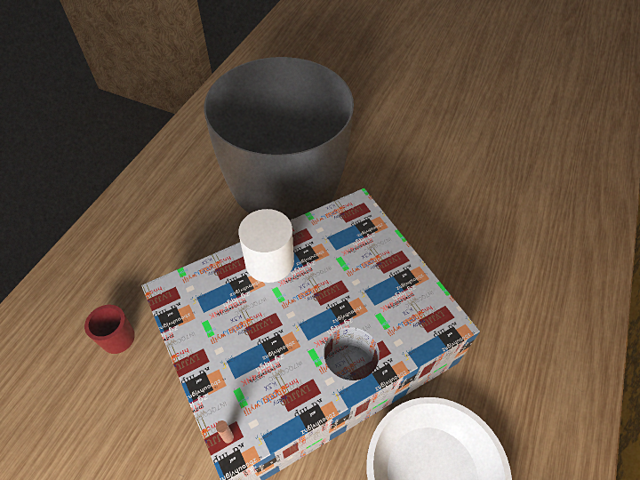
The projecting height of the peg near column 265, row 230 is 46 mm.
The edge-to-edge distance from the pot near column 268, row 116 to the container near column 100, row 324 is 160 mm.
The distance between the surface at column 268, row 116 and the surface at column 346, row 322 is 291 mm.
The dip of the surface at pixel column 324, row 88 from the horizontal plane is 89 degrees.
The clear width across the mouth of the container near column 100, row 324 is 27 mm.
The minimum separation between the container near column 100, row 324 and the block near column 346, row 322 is 25 mm.
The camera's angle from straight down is 35 degrees.
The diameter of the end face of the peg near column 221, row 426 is 7 mm.
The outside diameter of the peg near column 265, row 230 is 42 mm.
